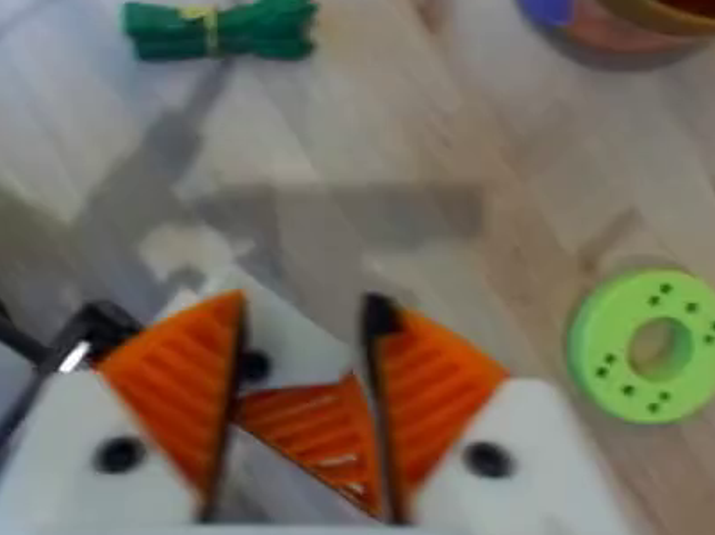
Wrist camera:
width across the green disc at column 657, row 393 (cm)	8.9
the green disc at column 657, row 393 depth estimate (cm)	36.7
